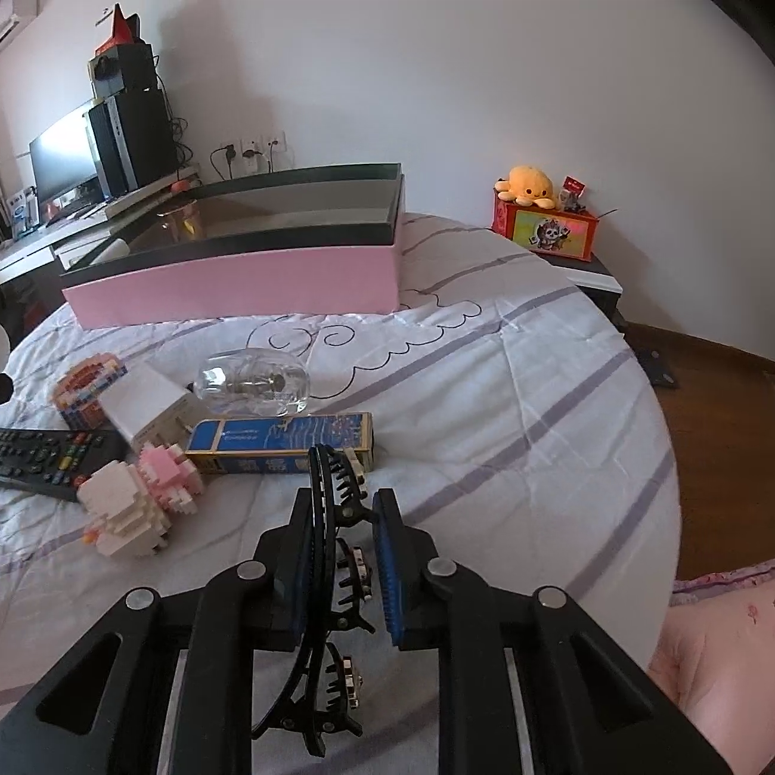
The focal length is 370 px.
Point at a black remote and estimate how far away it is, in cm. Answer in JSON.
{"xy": [53, 464], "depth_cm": 14.6}
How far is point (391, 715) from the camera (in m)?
0.078
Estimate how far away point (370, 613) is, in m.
0.102
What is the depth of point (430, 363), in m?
0.180
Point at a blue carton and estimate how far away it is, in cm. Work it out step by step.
Location: (255, 445)
Edge pixels: (279, 417), (280, 472)
Apparent size = sqrt((280 - 279)**2 + (472 - 417)**2) = 55 px
True size ~ 2.2 cm
Distance from the camera = focal length * true size / apparent size = 370 * 2.2 / 55 = 14.8 cm
